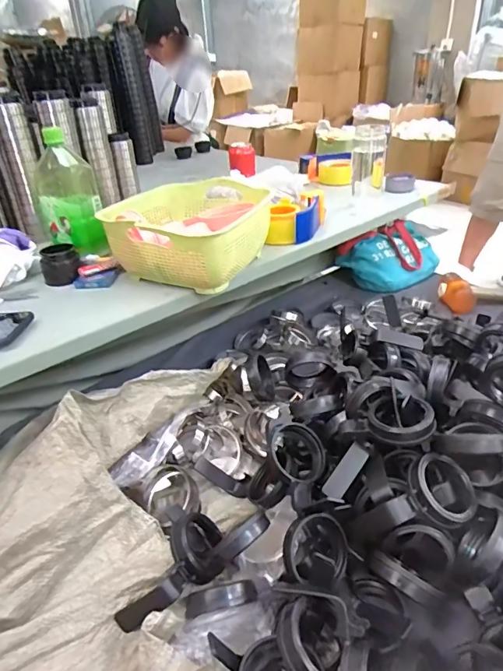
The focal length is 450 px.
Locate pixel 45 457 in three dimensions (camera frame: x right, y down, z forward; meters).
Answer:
(-0.224, 0.133, 0.487)

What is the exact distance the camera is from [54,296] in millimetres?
709

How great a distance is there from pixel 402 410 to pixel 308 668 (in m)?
0.25

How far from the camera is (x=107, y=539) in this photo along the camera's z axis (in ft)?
1.60

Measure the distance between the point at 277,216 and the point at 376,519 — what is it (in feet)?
1.69

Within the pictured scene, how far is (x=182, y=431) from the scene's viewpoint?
0.64 meters

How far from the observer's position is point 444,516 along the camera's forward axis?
0.42 m

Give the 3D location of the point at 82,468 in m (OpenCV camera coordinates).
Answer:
(-0.183, 0.145, 0.485)

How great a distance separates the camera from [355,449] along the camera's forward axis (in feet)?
1.59

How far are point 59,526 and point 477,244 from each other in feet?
5.79

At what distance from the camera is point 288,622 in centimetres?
36.8

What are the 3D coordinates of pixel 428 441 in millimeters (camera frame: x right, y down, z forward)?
(188, 113, 474)

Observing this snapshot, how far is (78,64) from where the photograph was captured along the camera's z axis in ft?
4.42

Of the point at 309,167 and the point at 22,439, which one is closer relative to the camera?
the point at 22,439

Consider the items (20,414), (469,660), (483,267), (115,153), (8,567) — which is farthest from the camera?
(483,267)

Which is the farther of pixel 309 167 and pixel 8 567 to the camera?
pixel 309 167

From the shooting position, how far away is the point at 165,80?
6.633 feet

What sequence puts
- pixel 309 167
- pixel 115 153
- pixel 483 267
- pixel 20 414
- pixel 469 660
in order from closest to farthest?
pixel 469 660 < pixel 20 414 < pixel 115 153 < pixel 309 167 < pixel 483 267

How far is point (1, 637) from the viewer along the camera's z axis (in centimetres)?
40.5

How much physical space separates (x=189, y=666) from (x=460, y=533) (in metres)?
0.29

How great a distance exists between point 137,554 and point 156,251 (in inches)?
15.82

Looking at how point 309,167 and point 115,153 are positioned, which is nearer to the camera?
point 115,153

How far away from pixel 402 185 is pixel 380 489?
807 mm
